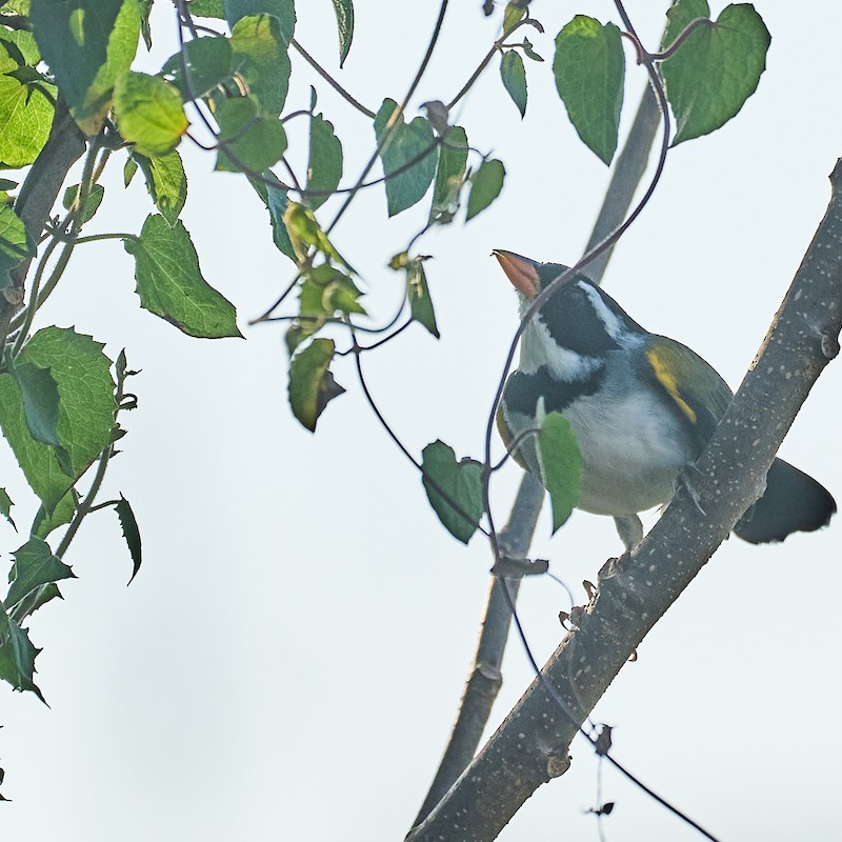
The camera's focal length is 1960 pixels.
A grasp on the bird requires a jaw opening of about 54 millimeters.
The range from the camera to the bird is 545 millimeters.
